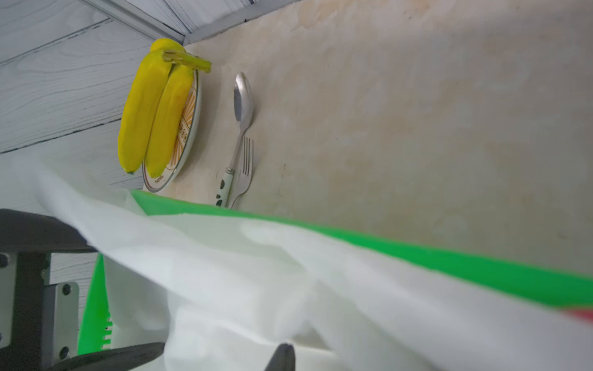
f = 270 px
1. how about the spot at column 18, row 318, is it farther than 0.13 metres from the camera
Yes.
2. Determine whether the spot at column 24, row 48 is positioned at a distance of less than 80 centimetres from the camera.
Yes.
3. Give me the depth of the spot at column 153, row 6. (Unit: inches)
The spot at column 153, row 6 sits about 18.0 inches away.
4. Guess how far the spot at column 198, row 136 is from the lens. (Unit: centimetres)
Around 39.4 centimetres.
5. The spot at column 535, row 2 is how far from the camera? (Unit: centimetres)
It's about 12.0 centimetres away.
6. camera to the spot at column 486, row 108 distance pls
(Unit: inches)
I'd say 5.0 inches.
